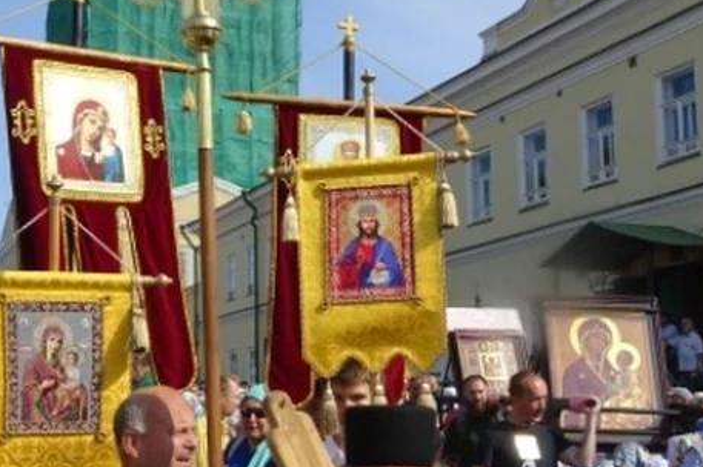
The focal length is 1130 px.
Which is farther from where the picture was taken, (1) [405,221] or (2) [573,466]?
(2) [573,466]

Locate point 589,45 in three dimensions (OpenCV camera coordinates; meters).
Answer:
(4.50, -3.55, 22.21)

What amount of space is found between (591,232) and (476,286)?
6.41 m

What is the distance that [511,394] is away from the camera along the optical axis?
6.43 meters

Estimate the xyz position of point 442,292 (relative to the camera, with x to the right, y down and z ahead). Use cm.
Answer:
(48, 32, 602)

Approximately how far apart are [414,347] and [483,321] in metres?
6.55

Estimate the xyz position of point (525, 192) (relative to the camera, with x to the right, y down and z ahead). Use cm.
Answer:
(367, -84, 2446)

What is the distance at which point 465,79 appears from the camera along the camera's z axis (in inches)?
1008

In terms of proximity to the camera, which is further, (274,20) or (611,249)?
(274,20)

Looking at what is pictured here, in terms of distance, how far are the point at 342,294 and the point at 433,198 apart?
0.70 m

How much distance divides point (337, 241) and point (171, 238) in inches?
123

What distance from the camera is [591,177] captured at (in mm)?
22439

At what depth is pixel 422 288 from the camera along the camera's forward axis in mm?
6056

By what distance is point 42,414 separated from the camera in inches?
170

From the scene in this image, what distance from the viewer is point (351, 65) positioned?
7579 millimetres

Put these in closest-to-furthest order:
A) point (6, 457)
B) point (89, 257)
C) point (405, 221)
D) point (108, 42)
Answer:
1. point (6, 457)
2. point (405, 221)
3. point (89, 257)
4. point (108, 42)

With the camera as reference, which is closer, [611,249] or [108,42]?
[611,249]

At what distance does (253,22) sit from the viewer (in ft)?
127

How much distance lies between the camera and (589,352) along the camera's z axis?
8770 mm

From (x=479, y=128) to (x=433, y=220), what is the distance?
65.1 feet

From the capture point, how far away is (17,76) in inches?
279

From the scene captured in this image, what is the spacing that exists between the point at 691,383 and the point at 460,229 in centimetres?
1017

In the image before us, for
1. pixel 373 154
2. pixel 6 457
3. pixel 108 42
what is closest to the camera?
pixel 6 457
